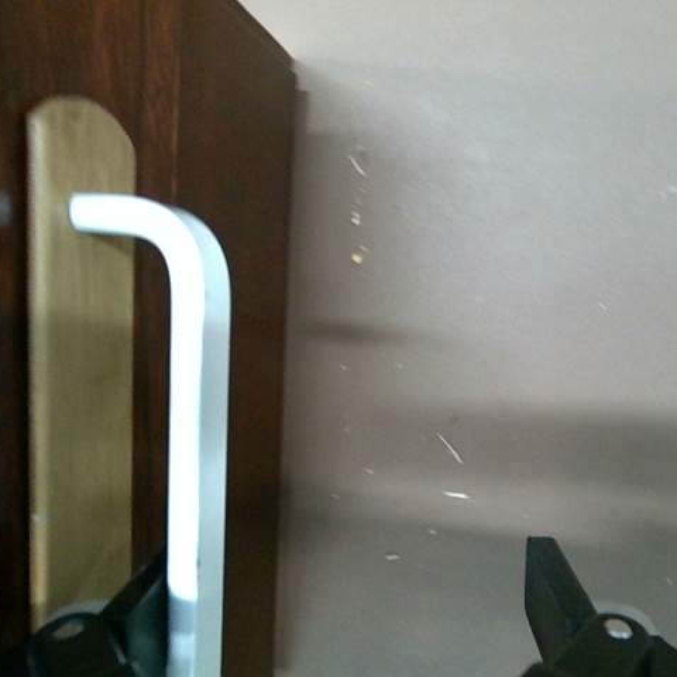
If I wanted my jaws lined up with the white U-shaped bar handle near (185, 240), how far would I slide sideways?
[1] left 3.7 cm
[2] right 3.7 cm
1

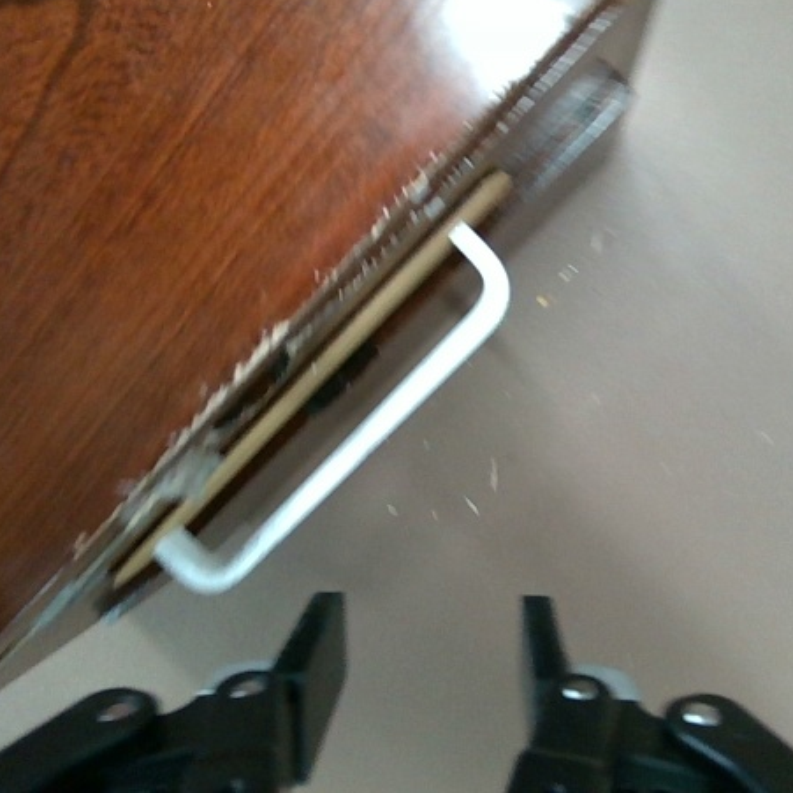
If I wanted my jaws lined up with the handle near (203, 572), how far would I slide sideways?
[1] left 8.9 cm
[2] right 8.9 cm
1

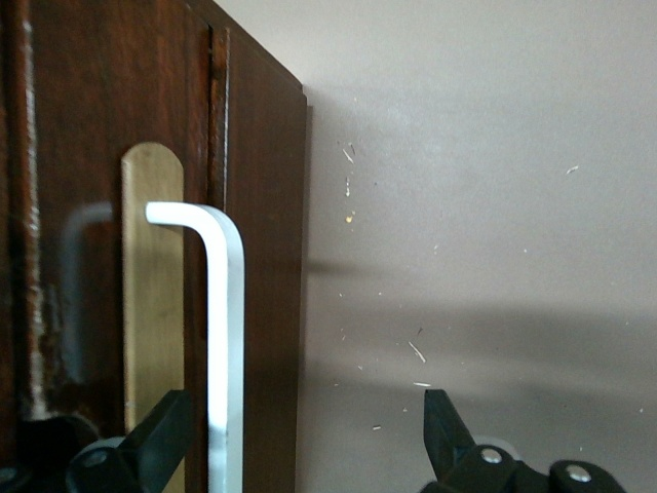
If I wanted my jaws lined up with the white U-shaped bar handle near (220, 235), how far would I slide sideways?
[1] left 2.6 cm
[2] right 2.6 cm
1

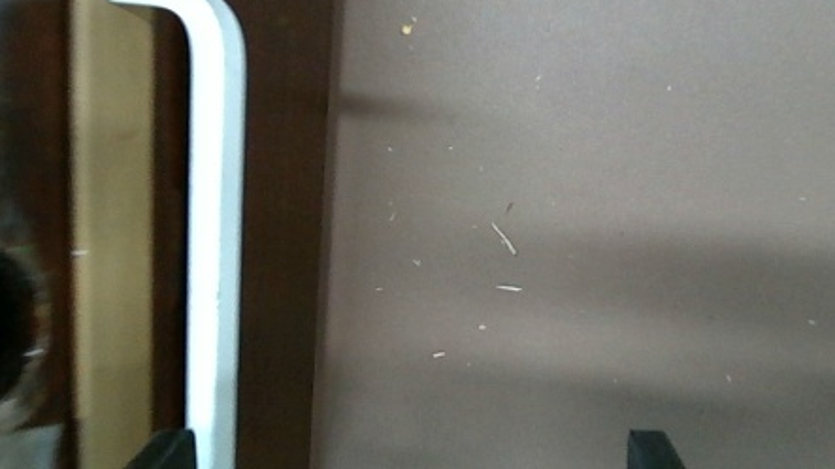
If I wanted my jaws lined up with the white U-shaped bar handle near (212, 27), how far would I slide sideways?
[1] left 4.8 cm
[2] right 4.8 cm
1

